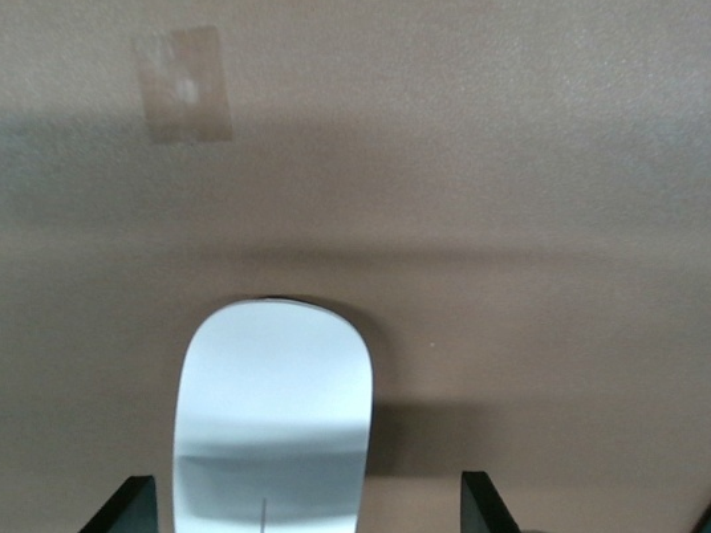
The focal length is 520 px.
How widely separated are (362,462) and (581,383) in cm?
7.6

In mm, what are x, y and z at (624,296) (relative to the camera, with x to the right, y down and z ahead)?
(84, 9, 161)

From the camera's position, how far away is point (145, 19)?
0.140 m

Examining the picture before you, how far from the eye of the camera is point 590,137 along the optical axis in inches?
5.86

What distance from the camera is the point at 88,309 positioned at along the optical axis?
0.161m

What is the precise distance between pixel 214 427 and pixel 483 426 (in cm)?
8.9

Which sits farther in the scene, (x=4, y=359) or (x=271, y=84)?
(x=4, y=359)

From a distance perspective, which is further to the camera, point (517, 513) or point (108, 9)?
point (517, 513)

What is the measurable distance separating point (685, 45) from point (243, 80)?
12.1 cm

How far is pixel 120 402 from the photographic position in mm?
170

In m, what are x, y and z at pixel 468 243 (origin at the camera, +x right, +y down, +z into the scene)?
(0.034, -0.007, 0.157)

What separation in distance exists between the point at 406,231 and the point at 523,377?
63mm

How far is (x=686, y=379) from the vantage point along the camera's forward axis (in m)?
0.169

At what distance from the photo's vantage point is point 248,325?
0.509 ft

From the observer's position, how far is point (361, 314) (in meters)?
0.163

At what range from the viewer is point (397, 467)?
0.582 ft

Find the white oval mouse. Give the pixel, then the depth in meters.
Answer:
(273,443), 0.155 meters
